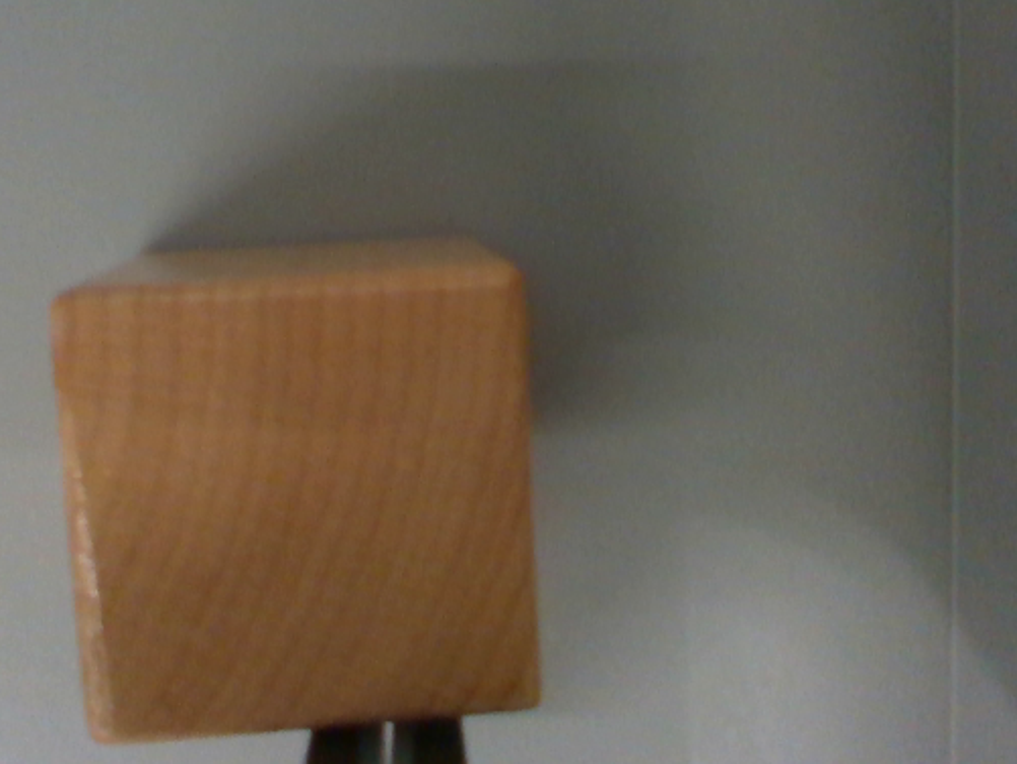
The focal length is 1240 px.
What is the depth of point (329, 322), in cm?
11.3
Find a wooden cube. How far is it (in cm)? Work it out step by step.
Position in the image: (295, 423)
Edge pixels: (67, 502), (529, 470)
Span in the image = √((529 - 67)² + (502 - 470)²) = 463 px
Physical span ≈ 4.3 cm
Distance from the camera = focal length · physical span / span in the image = 1240 · 4.3 / 463 = 11.5 cm
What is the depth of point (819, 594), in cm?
16.5
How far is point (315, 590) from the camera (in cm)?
11.6
